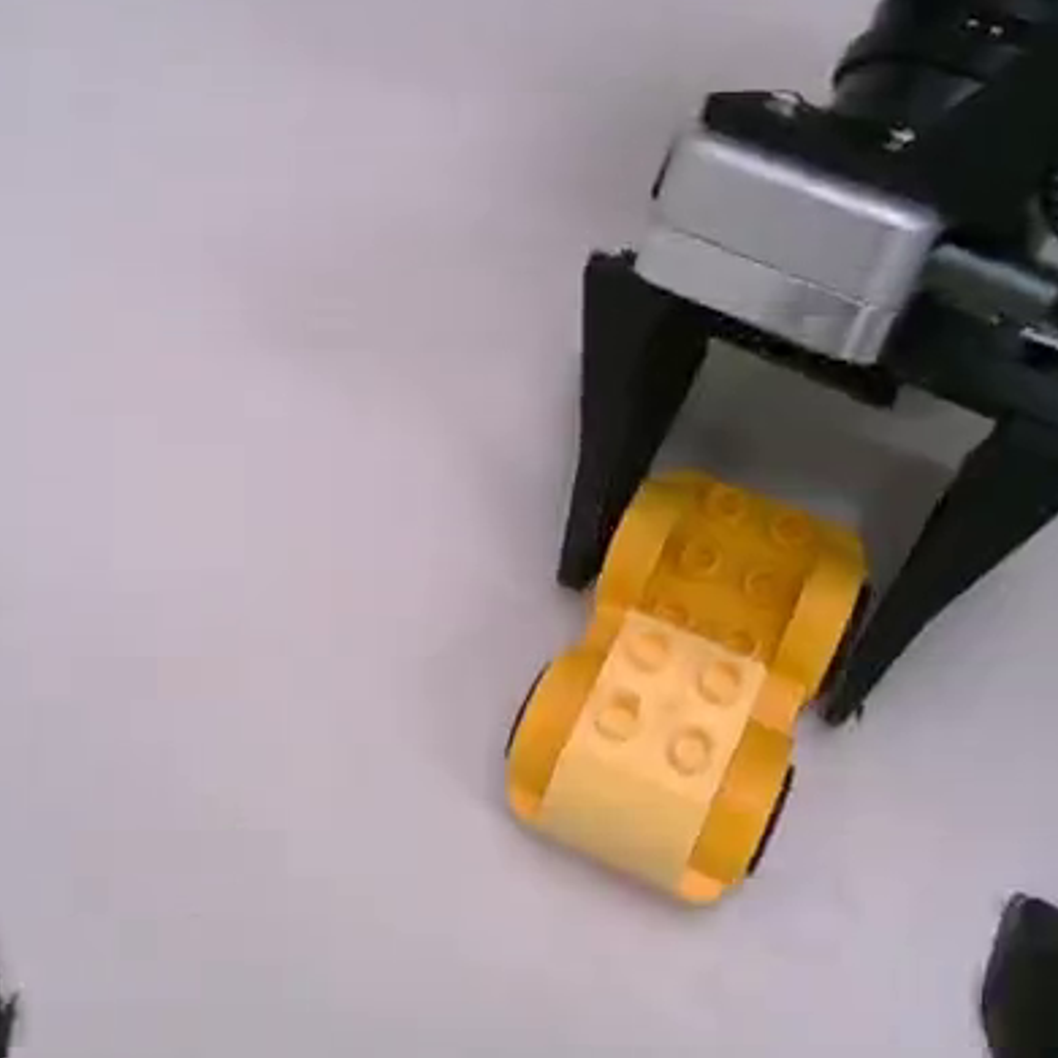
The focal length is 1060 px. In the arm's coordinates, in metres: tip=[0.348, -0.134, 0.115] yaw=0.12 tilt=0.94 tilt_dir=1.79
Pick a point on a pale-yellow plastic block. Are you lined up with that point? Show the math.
Pale-yellow plastic block: at (652, 747)
Going straight down, the gripper lands at: (584, 1056)
Gap right in the picture ≈ 0.019 m
Gap up in the picture ≈ 0.055 m
Picture right, in the arm's axes = (cos(yaw), sin(yaw)) = (cos(0.12), sin(0.12)) = (0.993, 0.120)
Picture up, in the arm's axes = (-sin(yaw), cos(yaw)) = (-0.120, 0.993)
Move = gap right * picture right + gap up * picture up = 0.019 * (0.993, 0.120) + 0.055 * (-0.120, 0.993) = (0.012, 0.057) m
Goal = tip + move = (0.348, -0.134) + (0.012, 0.057) = (0.360, -0.077) m
Length of the move = sqrt(0.012^2 + 0.057^2) = 0.058 m
Lined up (within 0.02 m)? 0.058 >= 0.02, so no
